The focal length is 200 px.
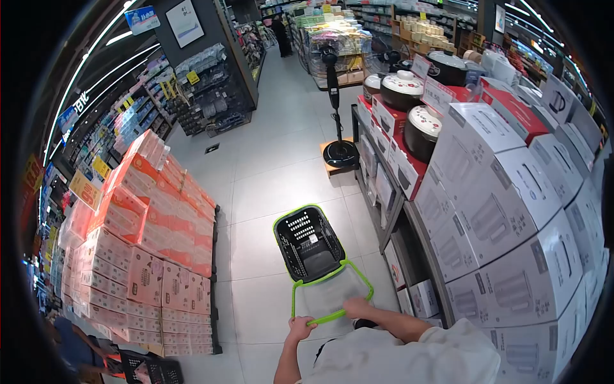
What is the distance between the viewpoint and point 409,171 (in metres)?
0.70

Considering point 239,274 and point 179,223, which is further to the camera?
point 239,274

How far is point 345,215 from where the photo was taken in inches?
74.50

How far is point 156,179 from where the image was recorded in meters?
1.16

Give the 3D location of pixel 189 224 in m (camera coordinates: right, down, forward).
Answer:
(-1.179, 0.175, 1.496)

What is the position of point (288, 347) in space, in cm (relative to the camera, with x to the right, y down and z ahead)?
(-9.5, 44.4, 48.8)

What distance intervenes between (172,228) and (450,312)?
183.6 cm

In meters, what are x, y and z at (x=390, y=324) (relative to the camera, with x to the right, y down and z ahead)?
(0.206, 0.344, 0.459)

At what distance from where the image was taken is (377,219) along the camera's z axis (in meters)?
1.63

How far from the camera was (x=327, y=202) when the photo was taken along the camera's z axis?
2.04 meters

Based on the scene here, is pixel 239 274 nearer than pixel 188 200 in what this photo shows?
No

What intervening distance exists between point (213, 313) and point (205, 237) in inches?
32.20

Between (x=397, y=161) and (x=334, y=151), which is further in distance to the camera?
(x=334, y=151)

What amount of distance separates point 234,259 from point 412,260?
5.529 feet

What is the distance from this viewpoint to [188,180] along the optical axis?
1.62 meters

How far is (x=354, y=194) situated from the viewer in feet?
6.52

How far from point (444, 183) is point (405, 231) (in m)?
0.62

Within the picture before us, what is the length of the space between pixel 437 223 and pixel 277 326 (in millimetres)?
1696

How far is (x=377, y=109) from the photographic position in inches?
33.96

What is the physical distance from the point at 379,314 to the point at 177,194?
1.74 m

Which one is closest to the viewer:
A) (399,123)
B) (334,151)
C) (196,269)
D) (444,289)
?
(444,289)

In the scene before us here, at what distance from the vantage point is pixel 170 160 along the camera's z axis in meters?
1.36

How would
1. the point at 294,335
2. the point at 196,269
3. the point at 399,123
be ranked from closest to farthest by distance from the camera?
1. the point at 294,335
2. the point at 399,123
3. the point at 196,269
